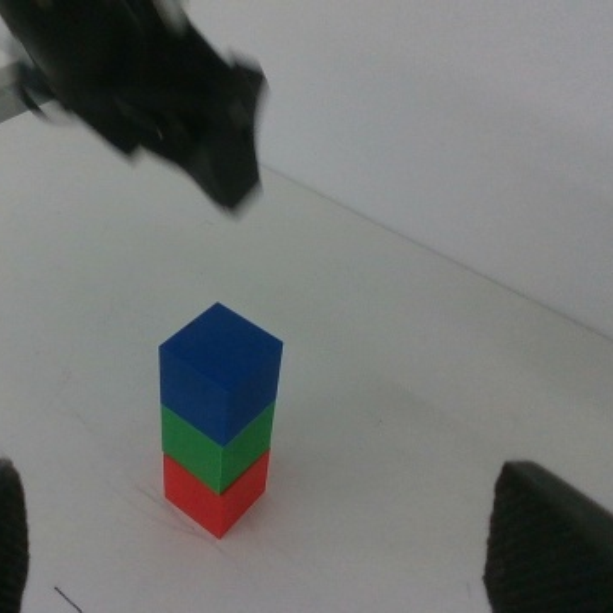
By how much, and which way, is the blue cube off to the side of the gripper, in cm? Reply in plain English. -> Around 0.8 centimetres to the left.
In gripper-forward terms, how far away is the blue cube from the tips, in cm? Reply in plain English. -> It's 28.9 centimetres.
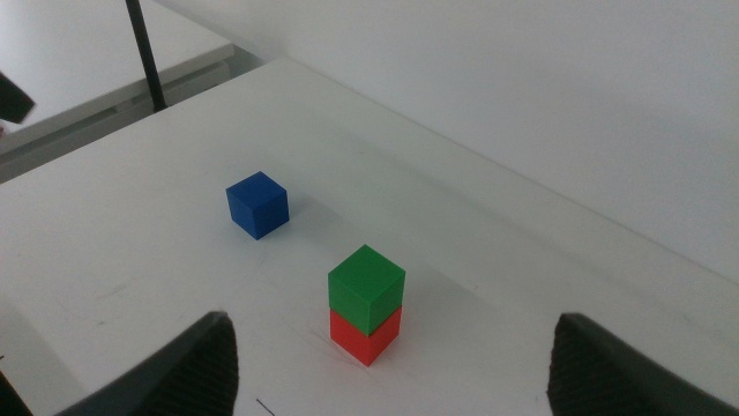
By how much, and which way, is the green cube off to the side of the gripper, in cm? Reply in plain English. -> Around 1.0 centimetres to the left.
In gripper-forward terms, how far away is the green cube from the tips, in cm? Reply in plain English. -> It's 31.0 centimetres.
